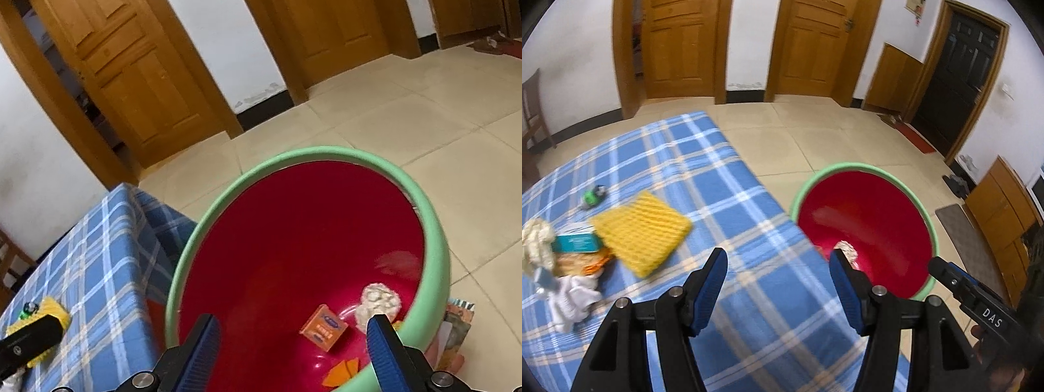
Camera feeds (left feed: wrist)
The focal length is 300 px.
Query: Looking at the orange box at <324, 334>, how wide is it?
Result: ~0.049 meters
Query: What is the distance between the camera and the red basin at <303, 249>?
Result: ~0.366 meters
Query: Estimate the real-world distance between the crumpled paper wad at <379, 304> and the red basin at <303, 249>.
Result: ~0.126 meters
